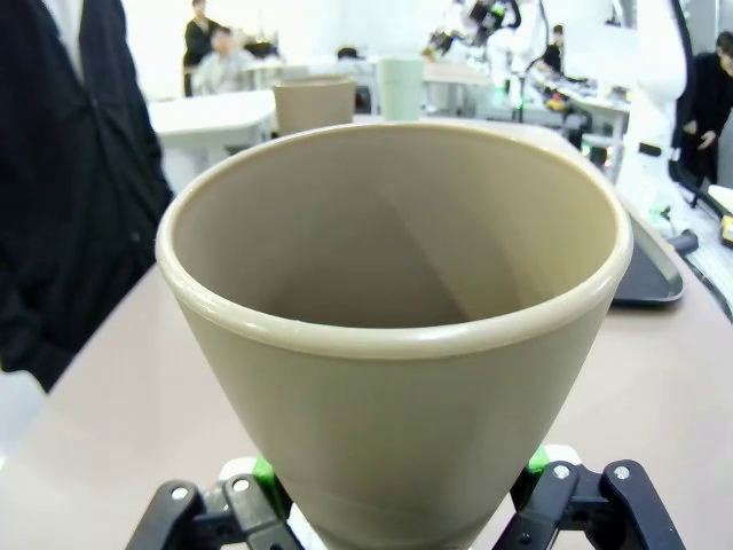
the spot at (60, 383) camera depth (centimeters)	26
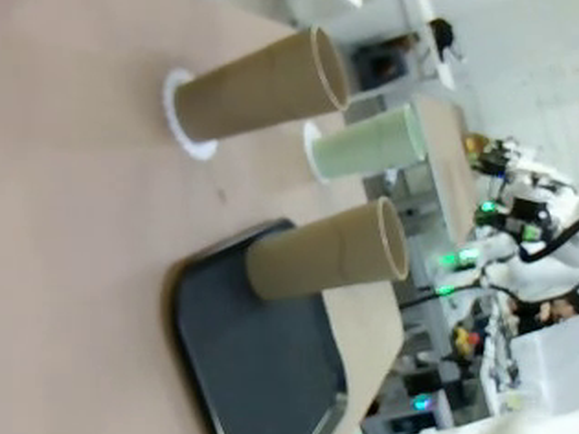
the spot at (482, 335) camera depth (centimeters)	273
